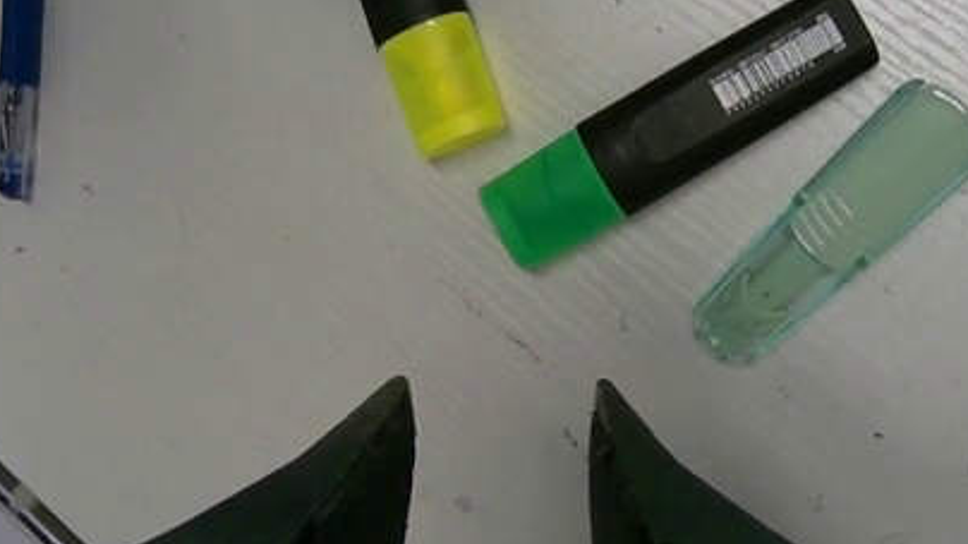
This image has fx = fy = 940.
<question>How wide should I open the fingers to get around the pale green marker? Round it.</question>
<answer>Approx. 1 in</answer>
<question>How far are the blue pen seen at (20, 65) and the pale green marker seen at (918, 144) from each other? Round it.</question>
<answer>Approx. 11 in</answer>
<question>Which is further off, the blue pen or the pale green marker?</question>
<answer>The blue pen</answer>
